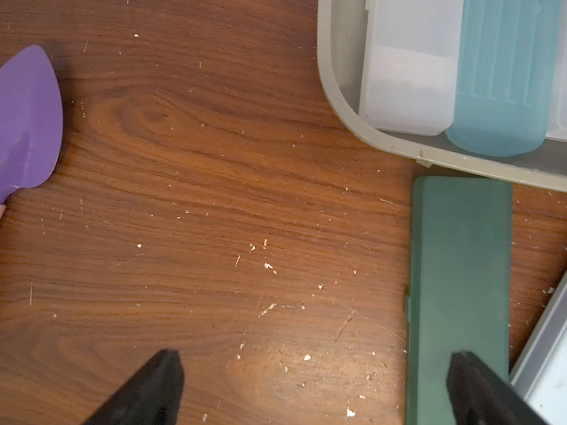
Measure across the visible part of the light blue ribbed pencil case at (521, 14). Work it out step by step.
Actual span ≈ 7.4 cm
Edges: (464, 7), (559, 19)
Apparent span = √((559 - 464)² + (19 - 7)²) = 96 px
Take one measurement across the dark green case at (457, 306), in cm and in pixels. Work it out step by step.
Actual span ≈ 7.4 cm
Edges: (407, 306), (508, 308)
Apparent span = √((508 - 407)² + (308 - 306)²) = 101 px
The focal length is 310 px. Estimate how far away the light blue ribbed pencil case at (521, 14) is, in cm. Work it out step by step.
Depth = focal length · actual span / apparent span = 310 · 7.4 / 96 = 23.9 cm
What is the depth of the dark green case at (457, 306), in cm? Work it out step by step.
Depth = focal length · actual span / apparent span = 310 · 7.4 / 101 = 22.7 cm
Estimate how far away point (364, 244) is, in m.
0.258
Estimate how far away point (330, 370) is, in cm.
25.3
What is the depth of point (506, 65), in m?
0.241
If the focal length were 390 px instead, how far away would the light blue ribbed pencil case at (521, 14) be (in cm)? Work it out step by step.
Depth = focal length · actual span / apparent span = 390 · 7.4 / 96 = 30.1 cm
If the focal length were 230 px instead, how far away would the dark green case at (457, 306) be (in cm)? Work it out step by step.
Depth = focal length · actual span / apparent span = 230 · 7.4 / 101 = 16.9 cm
